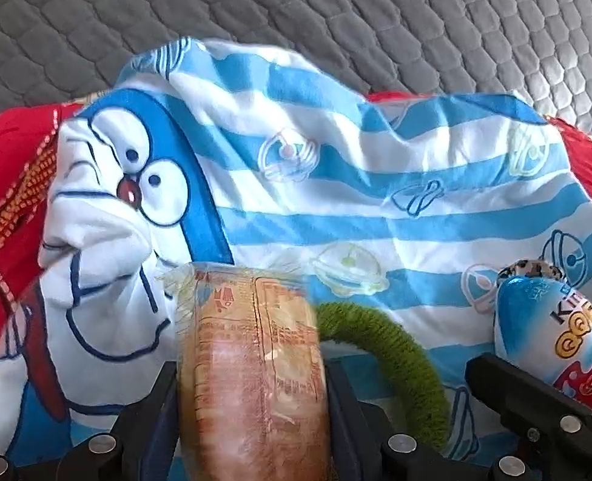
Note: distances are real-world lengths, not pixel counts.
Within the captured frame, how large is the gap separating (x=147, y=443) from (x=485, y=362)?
0.357ft

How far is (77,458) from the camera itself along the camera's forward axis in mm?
60

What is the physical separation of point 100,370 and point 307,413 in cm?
8.4

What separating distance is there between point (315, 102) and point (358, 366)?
5.18 inches

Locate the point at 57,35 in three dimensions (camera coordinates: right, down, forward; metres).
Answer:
(-0.262, -0.245, 0.318)

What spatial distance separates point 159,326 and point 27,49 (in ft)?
1.313

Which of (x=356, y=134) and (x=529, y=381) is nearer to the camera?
(x=529, y=381)

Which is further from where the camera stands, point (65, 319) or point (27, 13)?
point (27, 13)

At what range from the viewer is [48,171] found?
0.216m

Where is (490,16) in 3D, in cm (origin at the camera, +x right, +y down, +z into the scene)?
(28.2, -32.2, 41.0)

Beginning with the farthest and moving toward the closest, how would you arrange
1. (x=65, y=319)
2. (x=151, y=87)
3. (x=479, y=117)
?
(x=479, y=117), (x=151, y=87), (x=65, y=319)

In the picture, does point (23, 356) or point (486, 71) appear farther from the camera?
point (486, 71)

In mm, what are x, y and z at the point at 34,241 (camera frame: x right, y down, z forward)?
(-140, -2, 167)

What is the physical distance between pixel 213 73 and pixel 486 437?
0.676 ft

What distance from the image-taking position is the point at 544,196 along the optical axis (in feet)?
0.694

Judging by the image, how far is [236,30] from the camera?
0.375m

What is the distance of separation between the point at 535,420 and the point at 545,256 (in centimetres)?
15.0

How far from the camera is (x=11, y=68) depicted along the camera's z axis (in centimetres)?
31.7

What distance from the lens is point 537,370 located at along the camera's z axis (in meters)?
0.104

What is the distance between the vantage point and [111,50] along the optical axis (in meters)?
0.350

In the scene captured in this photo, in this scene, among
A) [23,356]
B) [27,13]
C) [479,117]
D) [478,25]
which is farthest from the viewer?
[478,25]

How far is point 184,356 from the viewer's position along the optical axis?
98 millimetres

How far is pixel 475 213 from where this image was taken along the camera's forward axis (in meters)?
0.222
